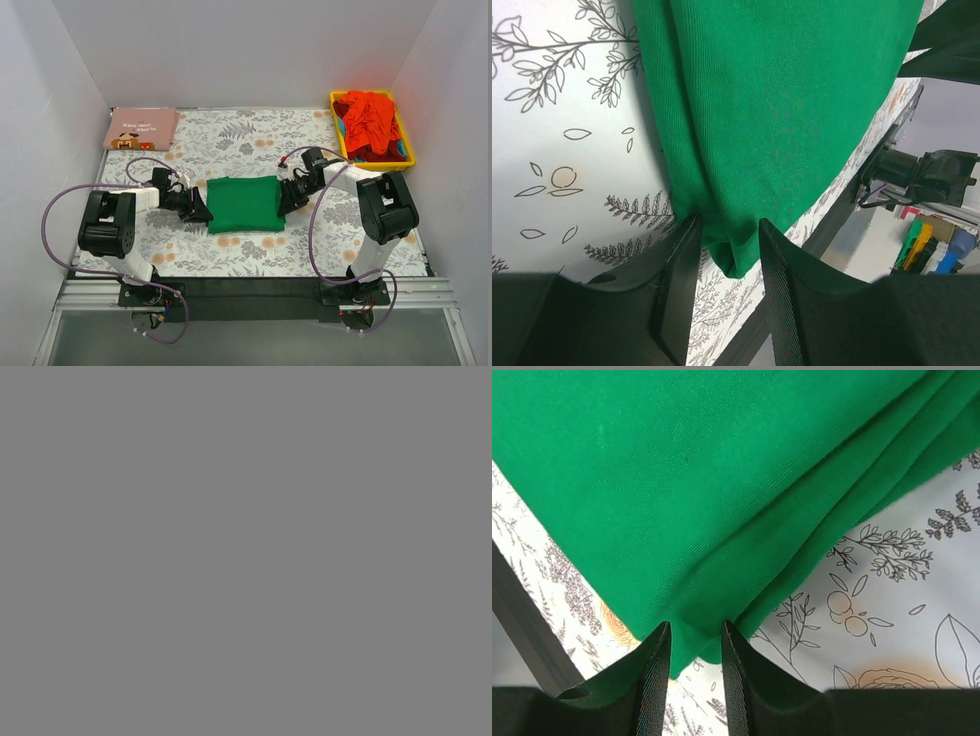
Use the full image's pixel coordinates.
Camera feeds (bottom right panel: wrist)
How far forward must the end effector still travel before its fingertips draw level with the layered green fabric near <681, 475>?
1. 4.9 cm
2. 7.3 cm
3. 3.3 cm
4. 10.9 cm
3

The layered green fabric near <681, 475> sideways from the fingers: how far?
0.5 cm to the left

